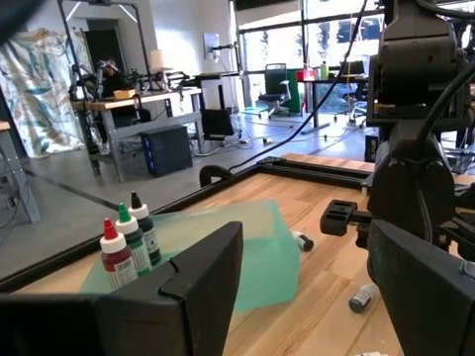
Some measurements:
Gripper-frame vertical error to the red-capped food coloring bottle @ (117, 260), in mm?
Move the gripper 168 mm down.
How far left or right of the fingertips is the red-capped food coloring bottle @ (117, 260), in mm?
Looks like 208 mm left.
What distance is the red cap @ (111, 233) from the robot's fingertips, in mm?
About 353 mm from the red cap @ (111, 233).
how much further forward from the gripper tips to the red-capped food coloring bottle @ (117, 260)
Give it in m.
That'd be 0.23 m.
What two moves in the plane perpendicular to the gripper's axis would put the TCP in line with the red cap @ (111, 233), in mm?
Move 214 mm left and 137 mm down.
